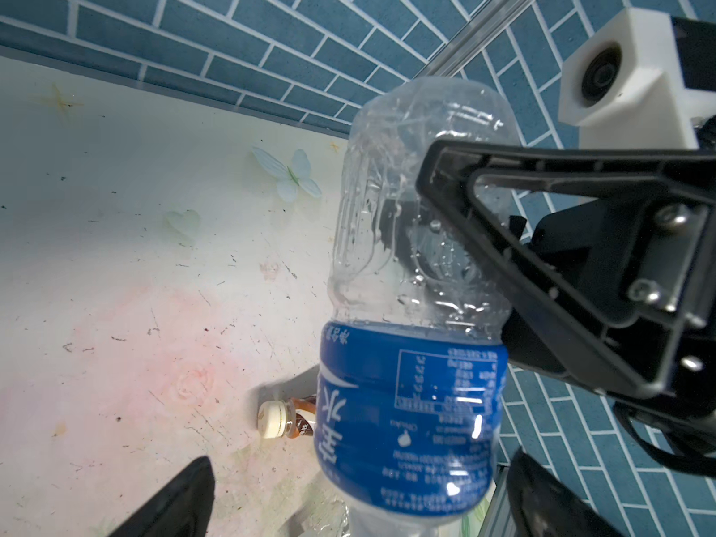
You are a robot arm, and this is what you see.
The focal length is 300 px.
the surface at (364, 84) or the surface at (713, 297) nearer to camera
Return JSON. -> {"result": "surface at (713, 297)"}
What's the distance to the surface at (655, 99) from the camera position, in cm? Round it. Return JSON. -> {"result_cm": 11}
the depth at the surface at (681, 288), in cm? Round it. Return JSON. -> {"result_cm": 7}
